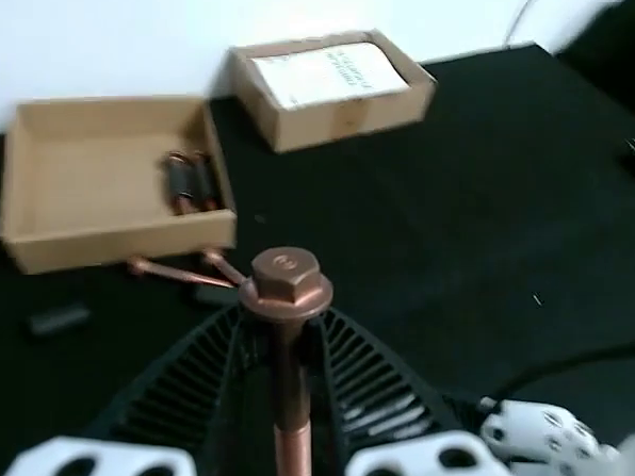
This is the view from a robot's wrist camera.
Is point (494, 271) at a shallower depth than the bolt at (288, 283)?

no

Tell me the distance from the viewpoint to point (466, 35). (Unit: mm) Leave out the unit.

627

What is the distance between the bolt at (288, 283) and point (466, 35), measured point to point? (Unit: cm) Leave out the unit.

61.6

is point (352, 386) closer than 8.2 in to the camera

yes

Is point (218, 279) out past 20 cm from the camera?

yes

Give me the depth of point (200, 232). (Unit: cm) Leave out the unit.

35.4

